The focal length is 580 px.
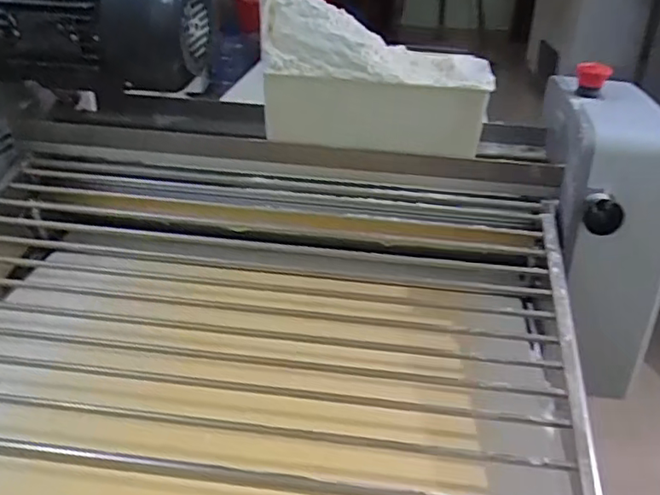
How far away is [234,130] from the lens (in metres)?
0.772

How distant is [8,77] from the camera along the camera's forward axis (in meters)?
0.729

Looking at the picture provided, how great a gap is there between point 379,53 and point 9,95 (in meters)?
0.462

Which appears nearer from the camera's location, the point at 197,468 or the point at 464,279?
the point at 197,468

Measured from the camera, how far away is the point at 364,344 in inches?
20.93

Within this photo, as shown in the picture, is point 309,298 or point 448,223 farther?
point 448,223

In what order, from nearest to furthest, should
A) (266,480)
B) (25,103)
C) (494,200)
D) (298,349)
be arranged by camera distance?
1. (266,480)
2. (298,349)
3. (494,200)
4. (25,103)

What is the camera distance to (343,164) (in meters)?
0.684

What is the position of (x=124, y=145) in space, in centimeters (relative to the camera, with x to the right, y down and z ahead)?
(-25.4, -12.9, 73.8)

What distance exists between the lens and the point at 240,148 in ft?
2.281

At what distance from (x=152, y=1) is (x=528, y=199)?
1.594 ft

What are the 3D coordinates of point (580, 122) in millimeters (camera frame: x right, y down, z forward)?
(268, -134, 596)

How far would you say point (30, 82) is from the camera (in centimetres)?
75.6

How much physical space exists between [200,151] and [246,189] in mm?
82

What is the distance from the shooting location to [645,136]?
0.591 metres

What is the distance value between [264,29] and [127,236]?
27.1 cm

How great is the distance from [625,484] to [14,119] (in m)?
1.814

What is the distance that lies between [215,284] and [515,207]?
34.0 cm

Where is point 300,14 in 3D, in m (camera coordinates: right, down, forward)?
(-0.032, -0.257, 0.626)

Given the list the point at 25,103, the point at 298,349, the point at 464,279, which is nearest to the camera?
the point at 298,349

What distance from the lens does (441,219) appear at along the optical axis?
64.4 centimetres

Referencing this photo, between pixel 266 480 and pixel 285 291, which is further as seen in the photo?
pixel 285 291

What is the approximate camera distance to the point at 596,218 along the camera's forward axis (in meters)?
0.568
